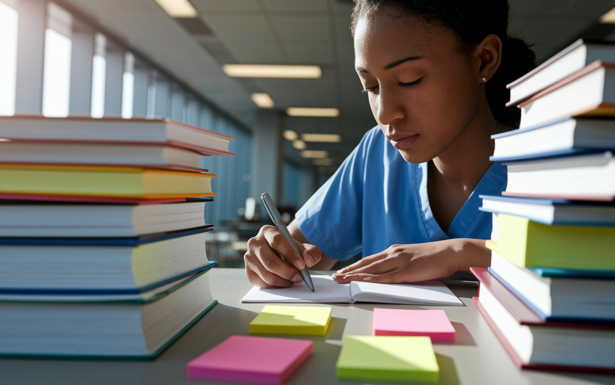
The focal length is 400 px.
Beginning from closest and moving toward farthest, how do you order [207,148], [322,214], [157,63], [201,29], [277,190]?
[207,148], [322,214], [201,29], [157,63], [277,190]

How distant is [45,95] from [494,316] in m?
4.24

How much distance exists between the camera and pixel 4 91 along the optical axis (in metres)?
3.26

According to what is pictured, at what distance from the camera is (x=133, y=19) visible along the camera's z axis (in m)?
4.18

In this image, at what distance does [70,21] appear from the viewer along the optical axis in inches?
159

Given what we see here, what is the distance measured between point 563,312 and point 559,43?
5.22 metres

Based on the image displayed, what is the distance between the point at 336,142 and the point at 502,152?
12.0 m

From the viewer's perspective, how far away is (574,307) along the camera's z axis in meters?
0.36

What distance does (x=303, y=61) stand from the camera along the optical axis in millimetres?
5277

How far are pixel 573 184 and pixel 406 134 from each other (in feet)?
1.76

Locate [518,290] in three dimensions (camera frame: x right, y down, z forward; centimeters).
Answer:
(23, 11, 44)

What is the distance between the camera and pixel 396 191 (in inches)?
47.7

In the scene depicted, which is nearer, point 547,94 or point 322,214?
point 547,94

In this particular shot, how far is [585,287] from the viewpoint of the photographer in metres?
0.36

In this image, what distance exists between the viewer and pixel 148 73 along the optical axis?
5629mm

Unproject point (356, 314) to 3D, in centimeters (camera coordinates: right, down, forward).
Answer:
(7, 17, 57)

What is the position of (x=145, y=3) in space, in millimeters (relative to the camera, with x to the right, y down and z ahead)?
(-1542, -1798, 3799)

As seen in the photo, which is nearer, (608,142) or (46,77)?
(608,142)

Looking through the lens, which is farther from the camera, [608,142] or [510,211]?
[510,211]

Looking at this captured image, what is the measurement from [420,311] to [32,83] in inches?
159

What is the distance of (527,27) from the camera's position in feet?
13.4

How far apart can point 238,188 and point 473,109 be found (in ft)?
32.8

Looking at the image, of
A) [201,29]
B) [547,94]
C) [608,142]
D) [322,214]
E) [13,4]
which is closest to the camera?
[608,142]
